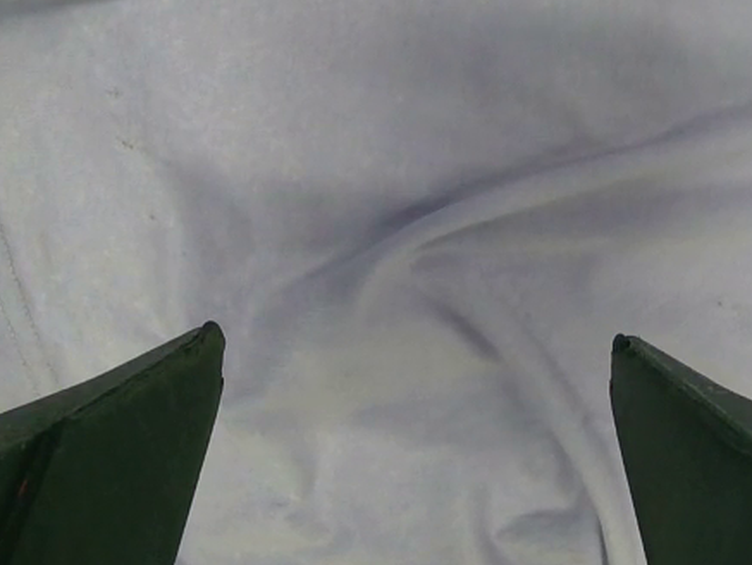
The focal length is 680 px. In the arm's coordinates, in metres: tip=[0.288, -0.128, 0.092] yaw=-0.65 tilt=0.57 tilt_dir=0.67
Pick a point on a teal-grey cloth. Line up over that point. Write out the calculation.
Teal-grey cloth: pixel (434, 119)
Going straight down, the gripper lands at: (387, 240)
Gap right in the image ≈ 0.016 m
Gap up in the image ≈ 0.041 m
Image right, in the arm's axes = (cos(yaw), sin(yaw)) = (cos(-0.65), sin(-0.65)) = (0.796, -0.605)
Image up, in the arm's axes = (-sin(yaw), cos(yaw)) = (0.605, 0.796)
Move = gap right × image right + gap up × image up = 0.016 × (0.796, -0.605) + 0.041 × (0.605, 0.796) = (0.038, 0.023) m
Goal = tip + move = (0.288, -0.128) + (0.038, 0.023) = (0.326, -0.105) m
Distance to move = √(0.038² + 0.023²) = 0.044 m
Lined up already (within 0.02 m)? 0.044 ≥ 0.02, so no
